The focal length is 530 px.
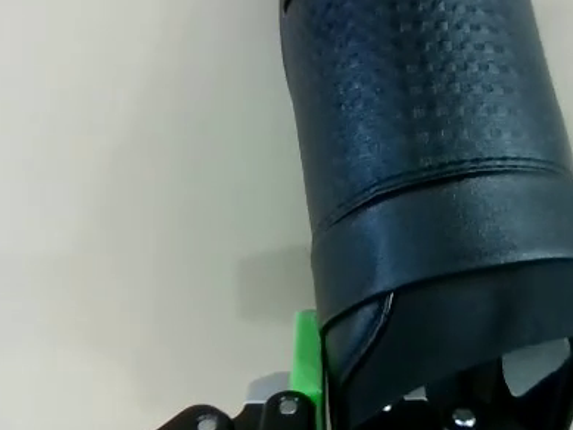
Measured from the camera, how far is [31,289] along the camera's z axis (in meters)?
0.25

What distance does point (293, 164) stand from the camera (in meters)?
0.21

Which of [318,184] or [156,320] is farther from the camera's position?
[156,320]

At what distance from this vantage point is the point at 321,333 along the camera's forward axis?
119mm

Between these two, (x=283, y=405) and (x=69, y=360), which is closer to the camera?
(x=283, y=405)

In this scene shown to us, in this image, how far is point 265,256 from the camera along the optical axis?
0.23m

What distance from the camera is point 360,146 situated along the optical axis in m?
0.12

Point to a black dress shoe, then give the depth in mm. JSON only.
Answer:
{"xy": [424, 124], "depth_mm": 110}

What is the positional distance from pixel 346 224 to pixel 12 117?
0.610 ft

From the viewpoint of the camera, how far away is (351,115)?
119mm

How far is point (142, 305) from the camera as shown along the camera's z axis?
0.786 ft

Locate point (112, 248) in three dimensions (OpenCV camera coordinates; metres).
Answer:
(-0.079, 0.015, 0.234)

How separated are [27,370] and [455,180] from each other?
0.836 ft

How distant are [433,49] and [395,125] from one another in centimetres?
2.0

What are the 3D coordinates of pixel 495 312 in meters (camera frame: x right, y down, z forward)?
(0.040, 0.019, 0.097)

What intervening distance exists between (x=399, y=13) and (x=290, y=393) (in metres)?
0.09

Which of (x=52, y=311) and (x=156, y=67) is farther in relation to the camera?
(x=52, y=311)

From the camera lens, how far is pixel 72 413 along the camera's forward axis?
0.870 ft
